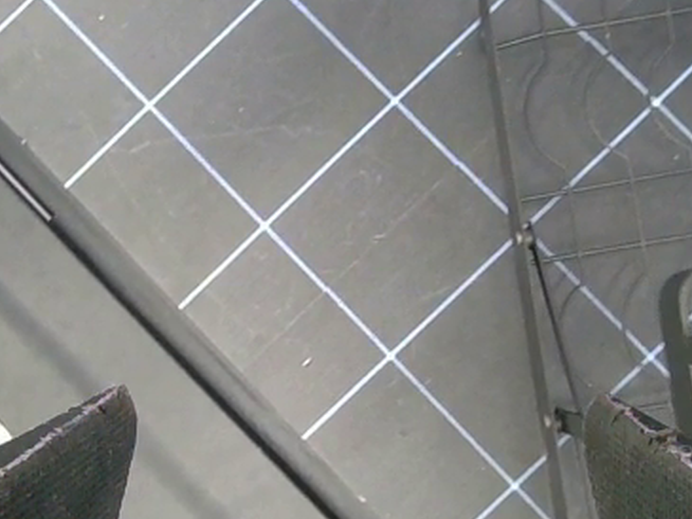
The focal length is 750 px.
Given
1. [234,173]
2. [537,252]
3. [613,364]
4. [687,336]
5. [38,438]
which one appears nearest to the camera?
[38,438]

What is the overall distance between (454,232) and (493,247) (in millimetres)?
25

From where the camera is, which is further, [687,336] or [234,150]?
[234,150]

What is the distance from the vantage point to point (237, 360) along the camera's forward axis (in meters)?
0.44

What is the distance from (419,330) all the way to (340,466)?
0.09 metres

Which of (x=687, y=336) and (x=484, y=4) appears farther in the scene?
(x=484, y=4)

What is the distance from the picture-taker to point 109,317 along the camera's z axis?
44.9cm

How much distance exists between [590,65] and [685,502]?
38.9 cm

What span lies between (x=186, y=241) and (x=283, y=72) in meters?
0.12

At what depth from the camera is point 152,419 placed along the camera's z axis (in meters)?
0.44

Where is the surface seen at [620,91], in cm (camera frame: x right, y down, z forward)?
(16.3, -9.9, 44.1)

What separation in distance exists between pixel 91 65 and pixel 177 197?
0.10 meters

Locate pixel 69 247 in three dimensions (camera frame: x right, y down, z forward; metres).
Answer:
(-0.170, -0.007, 0.462)

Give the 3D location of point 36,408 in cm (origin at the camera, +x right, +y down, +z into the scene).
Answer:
(-18.5, 9.0, 44.5)

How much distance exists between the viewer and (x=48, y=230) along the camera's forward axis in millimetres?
461

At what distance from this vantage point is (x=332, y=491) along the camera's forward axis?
1.413 ft

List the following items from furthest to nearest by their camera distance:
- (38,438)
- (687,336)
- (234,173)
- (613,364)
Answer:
(234,173) → (613,364) → (687,336) → (38,438)

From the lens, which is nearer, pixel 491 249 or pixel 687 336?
pixel 687 336

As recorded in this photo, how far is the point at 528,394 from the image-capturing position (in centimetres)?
42.4

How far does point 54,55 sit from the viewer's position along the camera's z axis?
0.48 meters

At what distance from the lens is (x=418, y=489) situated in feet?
1.39

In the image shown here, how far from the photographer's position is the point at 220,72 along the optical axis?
1.524 ft

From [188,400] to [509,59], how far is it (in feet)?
0.92
